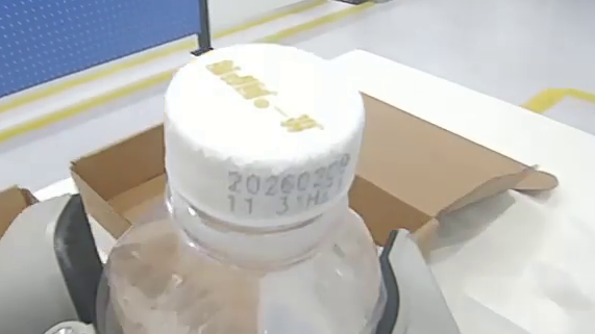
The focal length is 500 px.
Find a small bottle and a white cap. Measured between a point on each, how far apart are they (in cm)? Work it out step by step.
Small bottle: at (240, 299), depth: about 9.2 cm
White cap: at (263, 127), depth: about 7.8 cm
Difference across the image: about 2.9 cm
Depth difference = 9.2 - 7.8 = 1.4 cm
Total distance = sqrt(difference across the image^2 + depth difference^2) = sqrt(2.9^2 + 1.4^2) = 3.2 cm
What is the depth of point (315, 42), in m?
2.944
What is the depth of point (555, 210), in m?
0.569
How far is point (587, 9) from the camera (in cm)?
330.3
